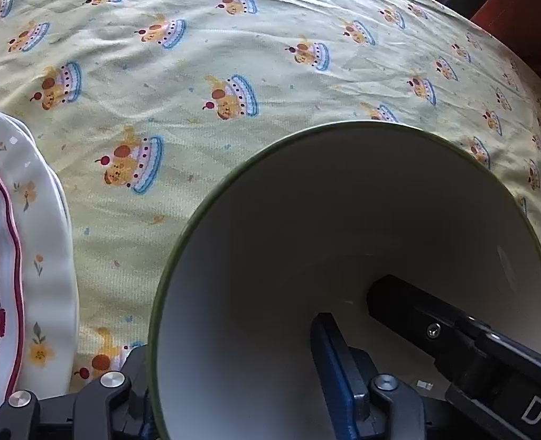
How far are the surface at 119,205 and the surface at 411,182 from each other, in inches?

5.5 in or so.

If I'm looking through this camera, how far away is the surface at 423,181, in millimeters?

That's 101 mm.

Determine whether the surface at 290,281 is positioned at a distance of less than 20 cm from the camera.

Yes.

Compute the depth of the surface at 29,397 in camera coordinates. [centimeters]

Depth: 5.7 cm.

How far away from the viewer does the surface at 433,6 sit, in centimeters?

About 35.8 cm from the camera.

